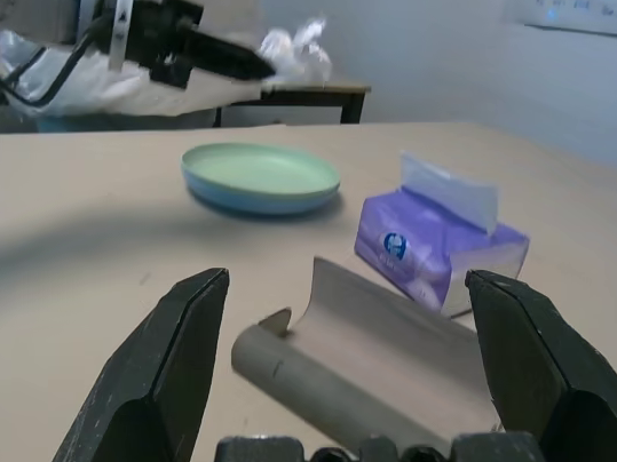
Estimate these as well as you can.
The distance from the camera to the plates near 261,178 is 55 centimetres.
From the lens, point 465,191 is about 35 centimetres away.
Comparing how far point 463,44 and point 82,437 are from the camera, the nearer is point 82,437.
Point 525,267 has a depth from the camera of 47 centimetres.
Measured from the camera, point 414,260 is 36 centimetres away.
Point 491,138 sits 109 centimetres from the camera.
